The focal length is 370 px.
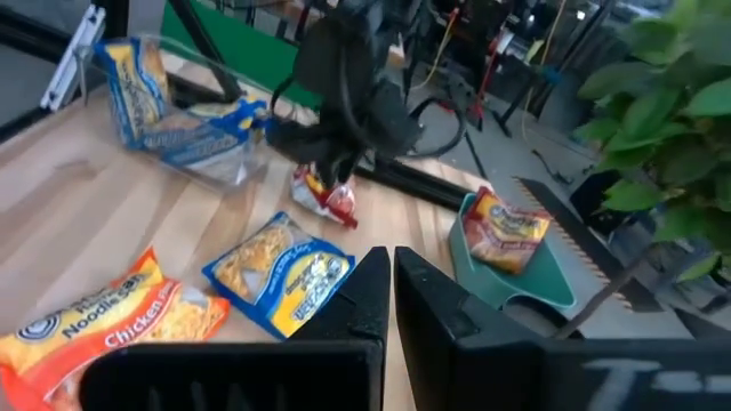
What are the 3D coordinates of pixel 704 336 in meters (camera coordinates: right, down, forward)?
(2.315, 0.904, 2.502)

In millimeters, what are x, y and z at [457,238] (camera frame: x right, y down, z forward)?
(148, 55, 586)

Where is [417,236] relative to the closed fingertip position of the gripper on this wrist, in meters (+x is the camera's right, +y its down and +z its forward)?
(0.076, 0.035, 0.488)

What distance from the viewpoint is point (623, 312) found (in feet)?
7.619

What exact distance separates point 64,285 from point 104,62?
248mm

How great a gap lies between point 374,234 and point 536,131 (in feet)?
15.249

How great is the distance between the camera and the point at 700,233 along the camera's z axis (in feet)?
0.796

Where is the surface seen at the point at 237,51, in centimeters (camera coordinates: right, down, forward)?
(-47.8, -57.3, 140.3)

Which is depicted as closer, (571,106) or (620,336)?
(620,336)

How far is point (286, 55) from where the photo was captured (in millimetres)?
1437

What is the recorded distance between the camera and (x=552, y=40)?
3786mm

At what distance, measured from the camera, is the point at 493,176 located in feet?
10.279

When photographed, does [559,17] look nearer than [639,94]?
No

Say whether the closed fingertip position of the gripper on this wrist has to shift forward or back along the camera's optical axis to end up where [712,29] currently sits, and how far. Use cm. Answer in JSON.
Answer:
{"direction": "forward", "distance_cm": 10.8}

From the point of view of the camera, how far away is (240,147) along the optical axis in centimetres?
43.4

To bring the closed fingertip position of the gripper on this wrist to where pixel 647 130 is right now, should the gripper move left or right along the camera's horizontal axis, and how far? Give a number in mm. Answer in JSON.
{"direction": "right", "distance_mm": 180}

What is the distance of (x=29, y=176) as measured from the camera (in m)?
0.389

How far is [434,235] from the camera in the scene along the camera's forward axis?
0.620 metres

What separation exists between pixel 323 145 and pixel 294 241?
130mm

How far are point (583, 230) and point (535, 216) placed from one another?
9.639ft

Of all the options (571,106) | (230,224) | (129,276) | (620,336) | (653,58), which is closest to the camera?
(653,58)

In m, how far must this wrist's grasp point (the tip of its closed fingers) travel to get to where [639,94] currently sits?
0.249

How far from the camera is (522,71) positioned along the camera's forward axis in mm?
3881

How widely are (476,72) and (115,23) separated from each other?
12.342ft

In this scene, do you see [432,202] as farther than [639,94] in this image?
Yes

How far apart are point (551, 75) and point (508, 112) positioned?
0.552m

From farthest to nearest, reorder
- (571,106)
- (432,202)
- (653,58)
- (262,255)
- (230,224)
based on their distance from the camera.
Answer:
1. (571,106)
2. (432,202)
3. (230,224)
4. (262,255)
5. (653,58)
